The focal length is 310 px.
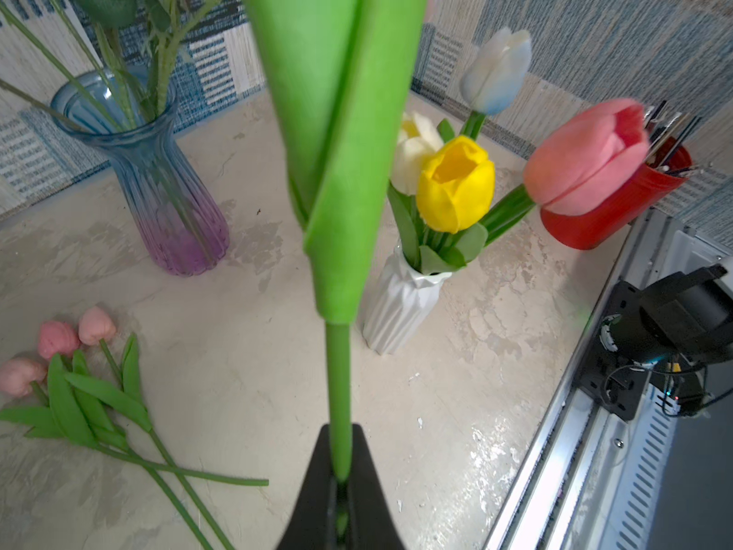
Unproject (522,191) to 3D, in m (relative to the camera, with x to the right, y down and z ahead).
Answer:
(0.078, -0.040, 0.161)

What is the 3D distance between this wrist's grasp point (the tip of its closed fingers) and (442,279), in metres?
0.177

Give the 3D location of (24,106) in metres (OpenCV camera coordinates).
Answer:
(-0.469, -0.217, 0.383)

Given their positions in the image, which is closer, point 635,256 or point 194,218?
point 194,218

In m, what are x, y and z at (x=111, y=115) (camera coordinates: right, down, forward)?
(-0.242, -0.141, 0.270)

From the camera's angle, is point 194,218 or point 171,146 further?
point 194,218

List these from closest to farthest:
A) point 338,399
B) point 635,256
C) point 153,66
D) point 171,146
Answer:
1. point 338,399
2. point 153,66
3. point 171,146
4. point 635,256

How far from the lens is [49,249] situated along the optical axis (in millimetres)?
407

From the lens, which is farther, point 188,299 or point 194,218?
point 188,299

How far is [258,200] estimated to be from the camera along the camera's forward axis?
49.8 cm

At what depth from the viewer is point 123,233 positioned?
17.13 inches

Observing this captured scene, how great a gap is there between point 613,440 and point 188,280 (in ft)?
1.887

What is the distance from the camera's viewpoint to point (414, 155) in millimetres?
149

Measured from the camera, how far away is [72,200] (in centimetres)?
45.0

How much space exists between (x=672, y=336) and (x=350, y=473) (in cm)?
43.7

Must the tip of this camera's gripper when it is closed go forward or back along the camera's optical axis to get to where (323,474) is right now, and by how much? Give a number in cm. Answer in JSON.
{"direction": "back", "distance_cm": 2.3}

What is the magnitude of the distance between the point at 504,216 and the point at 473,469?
30.5 cm

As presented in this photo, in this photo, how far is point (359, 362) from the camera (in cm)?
39.7

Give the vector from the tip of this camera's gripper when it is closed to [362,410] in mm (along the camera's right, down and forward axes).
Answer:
(0, 103, 274)

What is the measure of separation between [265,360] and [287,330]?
0.146 feet

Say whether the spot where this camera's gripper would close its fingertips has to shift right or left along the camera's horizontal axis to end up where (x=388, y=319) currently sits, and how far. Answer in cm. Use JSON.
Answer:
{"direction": "right", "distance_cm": 2.8}

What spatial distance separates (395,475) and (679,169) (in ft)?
1.839

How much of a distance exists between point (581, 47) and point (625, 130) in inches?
23.01

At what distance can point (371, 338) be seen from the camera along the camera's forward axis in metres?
0.385

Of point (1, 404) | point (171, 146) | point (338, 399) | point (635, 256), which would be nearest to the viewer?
point (338, 399)

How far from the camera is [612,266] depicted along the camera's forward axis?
0.536 m

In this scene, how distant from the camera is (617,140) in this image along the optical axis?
0.121m
